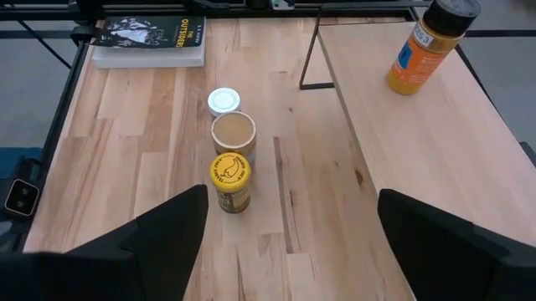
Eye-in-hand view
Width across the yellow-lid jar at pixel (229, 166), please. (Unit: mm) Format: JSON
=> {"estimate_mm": 42}
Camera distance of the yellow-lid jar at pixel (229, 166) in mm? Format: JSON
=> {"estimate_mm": 327}
